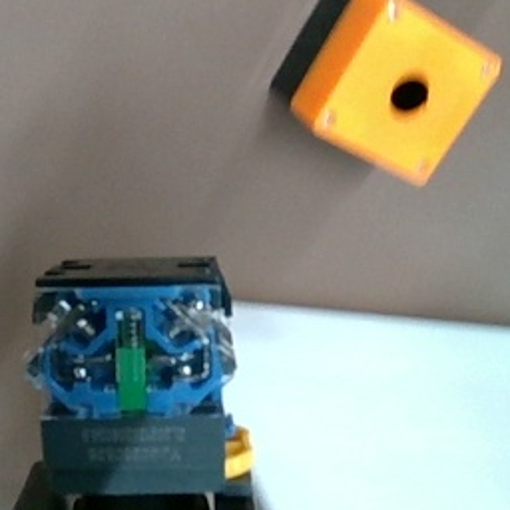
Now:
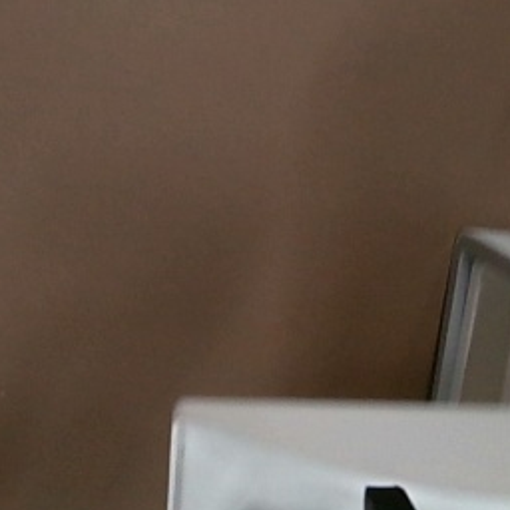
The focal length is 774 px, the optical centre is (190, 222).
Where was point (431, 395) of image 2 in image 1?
hidden
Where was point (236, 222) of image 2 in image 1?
out of view
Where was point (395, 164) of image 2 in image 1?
[99, 229]
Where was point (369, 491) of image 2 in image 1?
on the gripper
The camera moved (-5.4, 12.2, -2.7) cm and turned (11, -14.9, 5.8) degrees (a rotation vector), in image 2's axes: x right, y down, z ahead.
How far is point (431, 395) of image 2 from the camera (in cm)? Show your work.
Same point in image 1: hidden, so can't triangulate
Estimated depth ≈ 50.1 cm
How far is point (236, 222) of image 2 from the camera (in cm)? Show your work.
Same point in image 1: out of view, so can't triangulate
Estimated depth ≈ 46.2 cm
